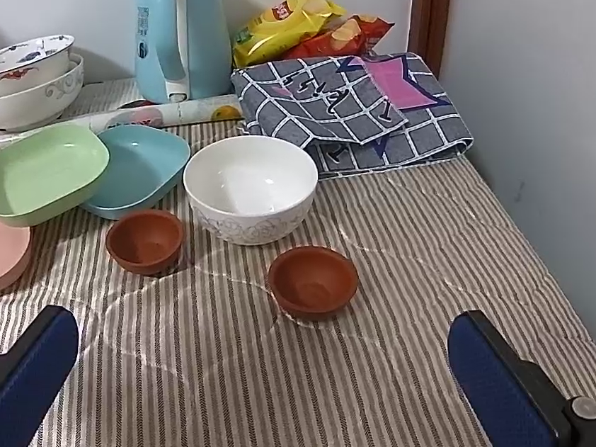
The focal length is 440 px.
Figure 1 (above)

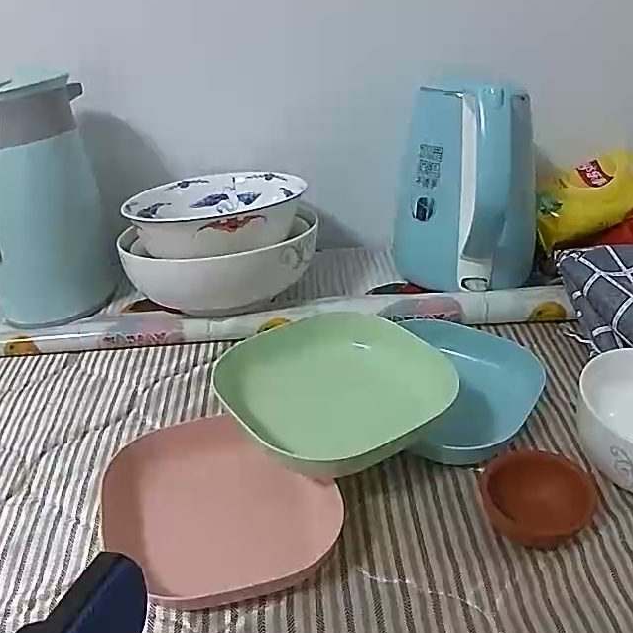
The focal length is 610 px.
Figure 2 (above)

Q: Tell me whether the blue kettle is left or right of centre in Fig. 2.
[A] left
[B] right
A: B
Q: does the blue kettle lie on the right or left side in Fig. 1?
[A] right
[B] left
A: B
